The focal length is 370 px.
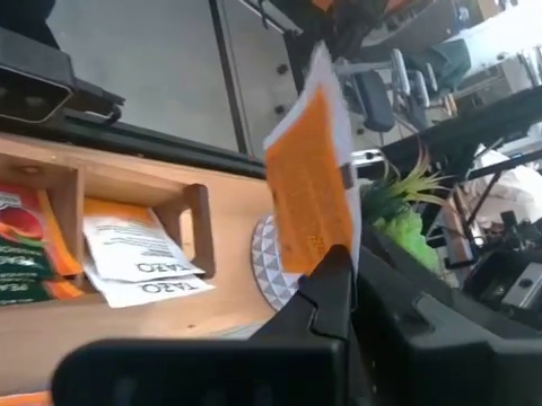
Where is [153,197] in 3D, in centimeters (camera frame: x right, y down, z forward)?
(-8.6, -0.4, 27.9)

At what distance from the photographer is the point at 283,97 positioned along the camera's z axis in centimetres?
250.0

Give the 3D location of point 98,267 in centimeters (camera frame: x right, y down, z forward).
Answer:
(-9.2, 3.5, 20.7)

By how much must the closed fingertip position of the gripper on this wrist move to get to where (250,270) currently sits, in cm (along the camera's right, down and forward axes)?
(-4.2, 5.1, 27.9)

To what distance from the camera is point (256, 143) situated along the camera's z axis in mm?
2057

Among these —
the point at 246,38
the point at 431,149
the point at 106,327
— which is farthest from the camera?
the point at 246,38

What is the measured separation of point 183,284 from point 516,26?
10.568 ft

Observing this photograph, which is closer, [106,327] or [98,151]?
[106,327]

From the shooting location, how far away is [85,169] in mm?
224

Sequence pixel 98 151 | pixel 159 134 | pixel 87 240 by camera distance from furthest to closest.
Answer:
1. pixel 159 134
2. pixel 98 151
3. pixel 87 240

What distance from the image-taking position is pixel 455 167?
18.17 inches

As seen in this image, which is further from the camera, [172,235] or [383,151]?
[383,151]

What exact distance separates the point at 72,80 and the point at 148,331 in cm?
17.5

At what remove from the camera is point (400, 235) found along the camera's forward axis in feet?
1.079

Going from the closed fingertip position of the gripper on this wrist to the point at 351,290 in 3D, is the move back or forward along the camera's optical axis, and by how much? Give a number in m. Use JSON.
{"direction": "back", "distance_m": 0.027}

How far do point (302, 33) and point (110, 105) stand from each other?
17.85 inches

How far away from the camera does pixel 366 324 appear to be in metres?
0.076

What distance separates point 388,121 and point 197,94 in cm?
108.9

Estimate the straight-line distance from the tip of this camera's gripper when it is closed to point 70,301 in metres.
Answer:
0.144

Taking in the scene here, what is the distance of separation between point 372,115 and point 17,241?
2.066m

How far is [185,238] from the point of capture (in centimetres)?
28.2

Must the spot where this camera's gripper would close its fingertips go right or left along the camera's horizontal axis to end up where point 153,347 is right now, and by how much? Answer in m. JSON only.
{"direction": "left", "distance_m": 0.032}

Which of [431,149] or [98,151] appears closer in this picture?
[98,151]

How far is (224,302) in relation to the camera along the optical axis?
34.3 centimetres

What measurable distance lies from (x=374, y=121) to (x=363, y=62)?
1.152ft

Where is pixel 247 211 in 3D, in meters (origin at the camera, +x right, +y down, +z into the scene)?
(-0.025, 0.009, 0.416)

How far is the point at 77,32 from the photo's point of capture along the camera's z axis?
1.321 meters
